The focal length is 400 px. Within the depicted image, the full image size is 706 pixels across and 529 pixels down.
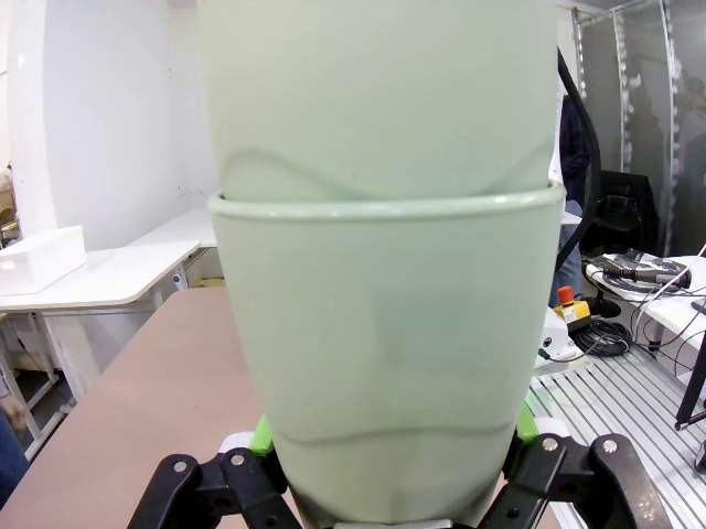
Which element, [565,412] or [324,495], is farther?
[565,412]

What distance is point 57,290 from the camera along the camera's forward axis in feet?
3.364

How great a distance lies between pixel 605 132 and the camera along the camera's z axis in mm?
3015

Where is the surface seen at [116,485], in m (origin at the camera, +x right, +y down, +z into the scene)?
(-0.267, 0.240, 0.347)

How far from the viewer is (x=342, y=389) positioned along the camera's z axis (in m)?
0.075

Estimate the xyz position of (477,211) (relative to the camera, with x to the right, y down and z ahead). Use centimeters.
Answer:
(2.0, -1.0, 6.1)

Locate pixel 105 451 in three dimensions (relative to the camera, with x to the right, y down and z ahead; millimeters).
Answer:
(-314, 226, 400)

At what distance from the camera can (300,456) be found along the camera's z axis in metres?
0.088

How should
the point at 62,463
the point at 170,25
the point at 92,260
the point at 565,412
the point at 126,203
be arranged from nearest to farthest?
1. the point at 62,463
2. the point at 565,412
3. the point at 92,260
4. the point at 126,203
5. the point at 170,25

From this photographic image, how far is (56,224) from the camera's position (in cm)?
152.3

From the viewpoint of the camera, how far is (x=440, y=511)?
90 mm

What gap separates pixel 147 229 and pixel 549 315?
2.539 meters

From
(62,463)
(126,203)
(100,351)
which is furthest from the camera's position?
(126,203)

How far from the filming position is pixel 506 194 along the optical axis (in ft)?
0.209

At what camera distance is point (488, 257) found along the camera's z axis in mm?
64

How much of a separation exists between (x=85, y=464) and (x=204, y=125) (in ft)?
10.543

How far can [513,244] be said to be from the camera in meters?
0.065

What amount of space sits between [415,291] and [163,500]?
7.6cm

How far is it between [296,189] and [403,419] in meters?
0.049

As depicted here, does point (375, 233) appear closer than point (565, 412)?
Yes

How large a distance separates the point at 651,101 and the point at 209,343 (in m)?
3.424

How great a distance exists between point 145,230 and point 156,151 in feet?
2.034

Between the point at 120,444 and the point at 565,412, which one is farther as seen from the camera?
the point at 565,412
